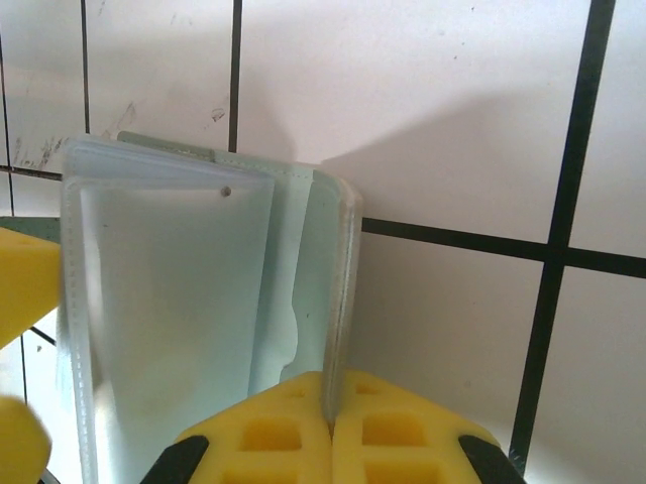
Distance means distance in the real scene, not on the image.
> how far between pixel <574, 26> and pixel <588, 414>
No need to be exact.
3 in
> how far between pixel <619, 107> and pixel <251, 304>
No need to be exact.
4 in
> how far between pixel <418, 430> and pixel <345, 154>
No need to be exact.
3 in
> Find the distance between pixel <335, 197> and the camera. No need to be exact.
4 in
> How far from the camera would you say pixel <574, 26> is? No need to be exact.
3 in
> Are the camera and pixel <619, 107> separated by more than 7.1 in? (Y/N)
N
> I'd like the distance from the camera to pixel <588, 414>. No need to be exact.
3 in
> Which is closer to where the photo was taken from, pixel <418, 430> or pixel <251, 304>?
pixel <418, 430>
